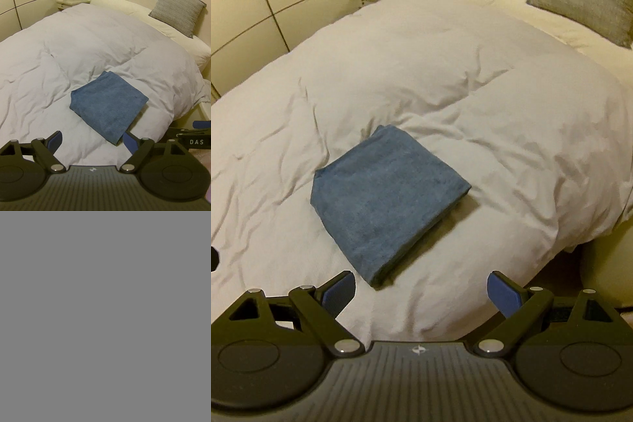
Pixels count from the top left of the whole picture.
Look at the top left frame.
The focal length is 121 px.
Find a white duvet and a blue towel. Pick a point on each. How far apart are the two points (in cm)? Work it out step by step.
White duvet: pixel (46, 65), depth ≈ 63.4 cm
Blue towel: pixel (108, 103), depth ≈ 47.9 cm
Difference in the image plane ≈ 40.1 cm
Depth difference = 63.4 - 47.9 = 15.5 cm
Total distance = √(difference in the image plane² + depth difference²) = √(40.1² + 15.5²) = 43.0 cm
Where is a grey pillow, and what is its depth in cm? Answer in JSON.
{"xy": [177, 16], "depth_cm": 57.5}
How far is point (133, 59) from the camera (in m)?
0.662
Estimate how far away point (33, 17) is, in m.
1.385
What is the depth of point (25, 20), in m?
1.336
